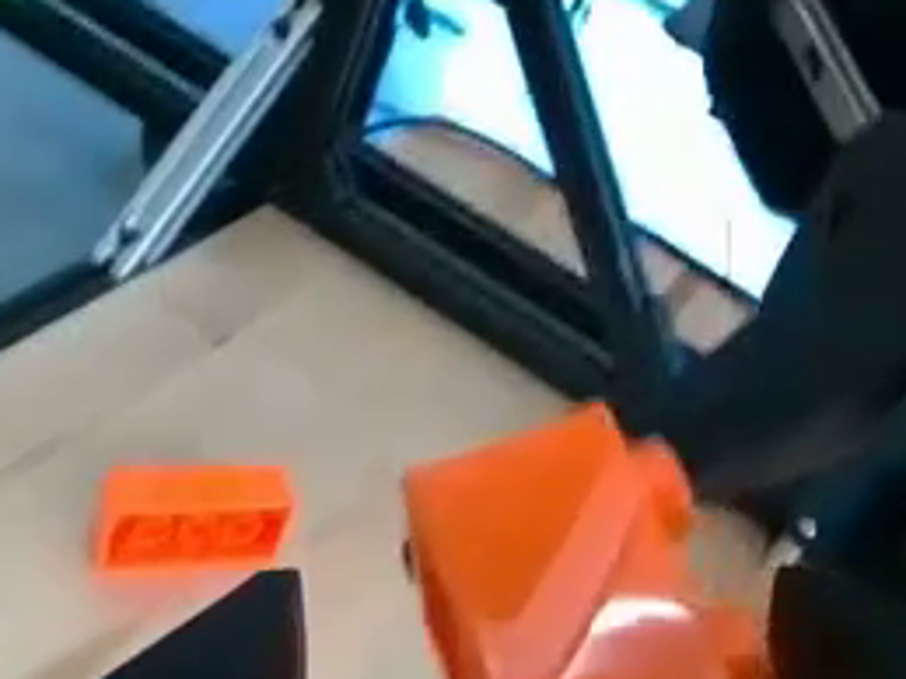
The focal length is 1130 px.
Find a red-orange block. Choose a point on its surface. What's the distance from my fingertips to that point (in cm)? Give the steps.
Where the fingertips would meet: pixel (556, 610), depth ≈ 10.9 cm
Red-orange block: pixel (187, 516), depth ≈ 38.4 cm
Forward = object depth - fingertip depth = 38.4 - 10.9 = 27.5 cm
Right of the fingertips ≈ -9.8 cm
Down from the fingertips ≈ 1.5 cm
Straight-line distance = √(forward² + right² + down²) = √(27.5² + (-9.8)² + 1.5²) = 29.2 cm
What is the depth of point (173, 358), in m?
0.47
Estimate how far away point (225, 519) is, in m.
0.39
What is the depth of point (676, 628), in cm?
10.0
